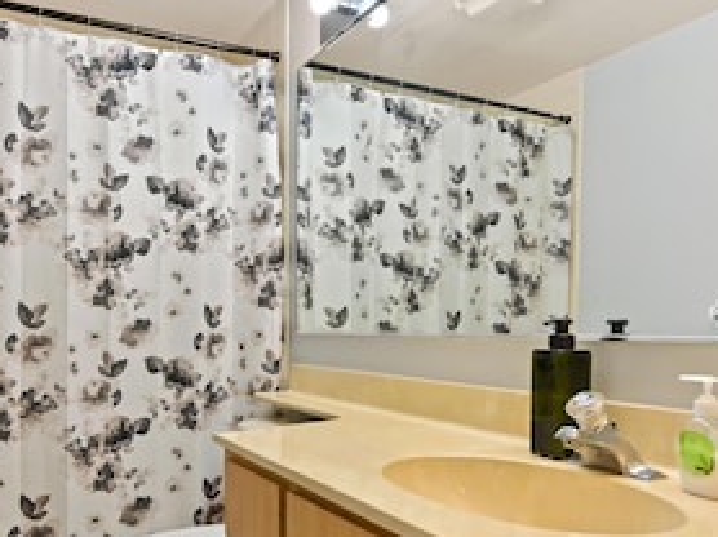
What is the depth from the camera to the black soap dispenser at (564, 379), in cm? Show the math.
Edges: (564, 316), (560, 460)
Physical size parallel to the image plane ~ 25.6 cm
Size in the image = sqrt((564 - 560)**2 + (460 - 316)**2) = 144 px
Focal length ~ 650 px
Depth = focal length * physical size / size in the image = 650 * 25.6 / 144 = 115.6 cm
